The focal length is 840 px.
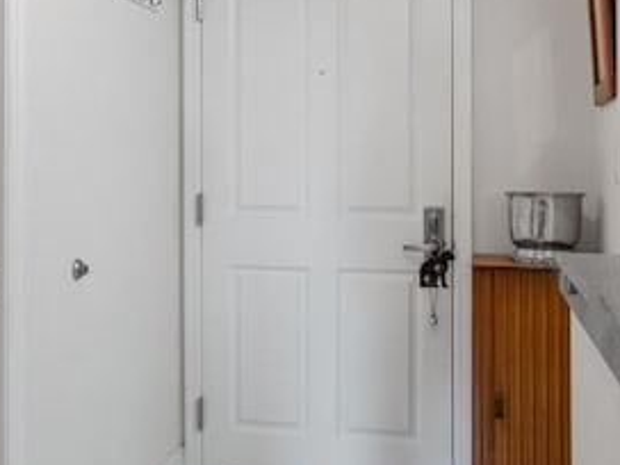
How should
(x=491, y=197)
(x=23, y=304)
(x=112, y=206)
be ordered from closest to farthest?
(x=23, y=304) → (x=112, y=206) → (x=491, y=197)

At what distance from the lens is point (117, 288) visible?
262 centimetres

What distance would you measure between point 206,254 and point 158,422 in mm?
632

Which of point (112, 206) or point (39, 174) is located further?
point (112, 206)

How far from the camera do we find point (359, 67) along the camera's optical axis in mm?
3032

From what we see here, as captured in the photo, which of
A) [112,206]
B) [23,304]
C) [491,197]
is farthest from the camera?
[491,197]

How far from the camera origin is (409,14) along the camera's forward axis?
298 centimetres

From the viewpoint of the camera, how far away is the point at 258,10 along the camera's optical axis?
10.1 ft

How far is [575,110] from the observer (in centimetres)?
292

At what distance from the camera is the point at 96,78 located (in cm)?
241

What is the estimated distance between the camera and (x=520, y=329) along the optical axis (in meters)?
2.62

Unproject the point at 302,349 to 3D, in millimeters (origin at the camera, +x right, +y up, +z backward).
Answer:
(-34, -429, -3195)

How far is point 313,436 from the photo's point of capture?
3.20 metres

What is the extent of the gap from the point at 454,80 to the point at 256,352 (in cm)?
124

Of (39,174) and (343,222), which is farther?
(343,222)

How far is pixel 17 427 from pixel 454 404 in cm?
160

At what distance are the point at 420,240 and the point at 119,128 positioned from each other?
1150 mm

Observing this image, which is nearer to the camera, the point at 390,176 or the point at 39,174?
the point at 39,174

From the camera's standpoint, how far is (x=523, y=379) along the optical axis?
104 inches

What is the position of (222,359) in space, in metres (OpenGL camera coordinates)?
(-0.34, -0.47, -3.25)

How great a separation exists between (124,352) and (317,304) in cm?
78

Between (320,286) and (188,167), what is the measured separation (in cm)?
67

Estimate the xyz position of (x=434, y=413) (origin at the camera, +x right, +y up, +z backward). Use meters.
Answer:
(0.44, -0.63, -3.11)
